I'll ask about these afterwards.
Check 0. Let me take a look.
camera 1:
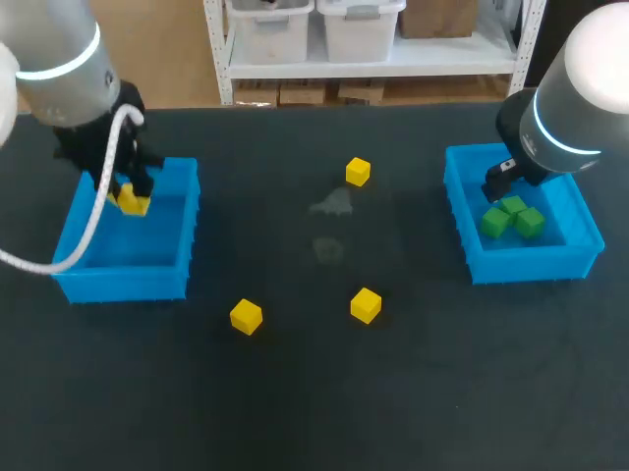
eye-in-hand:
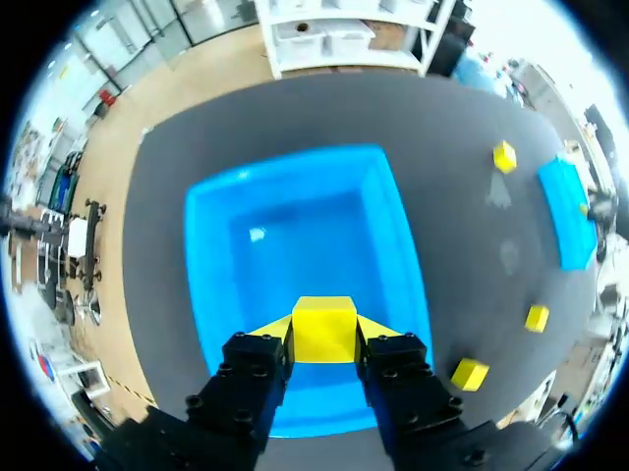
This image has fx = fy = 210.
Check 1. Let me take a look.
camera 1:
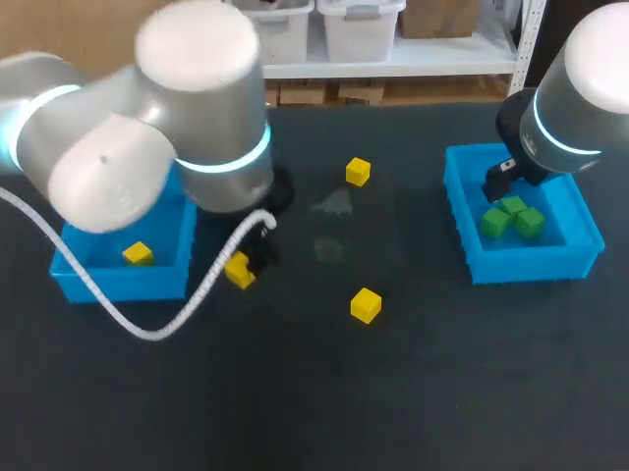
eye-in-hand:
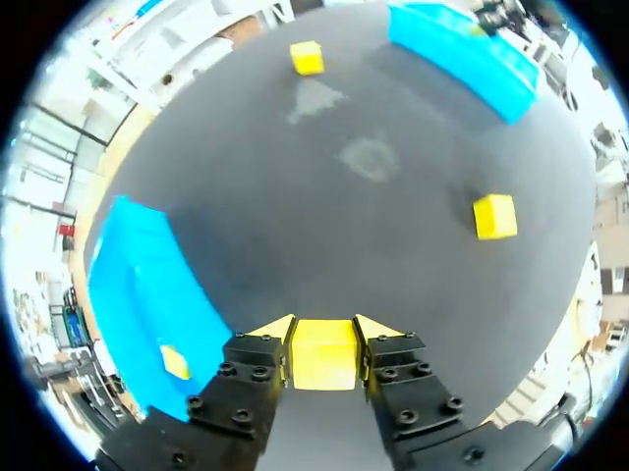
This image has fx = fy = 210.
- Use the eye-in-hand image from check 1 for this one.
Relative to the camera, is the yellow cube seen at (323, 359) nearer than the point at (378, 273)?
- yes
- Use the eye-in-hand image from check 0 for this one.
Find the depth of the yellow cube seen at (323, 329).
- It's about 0.097 m away.
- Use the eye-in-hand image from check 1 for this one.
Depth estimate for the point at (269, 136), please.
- Around 0.188 m.
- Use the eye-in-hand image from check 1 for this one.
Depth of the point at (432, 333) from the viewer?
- Close to 0.149 m.
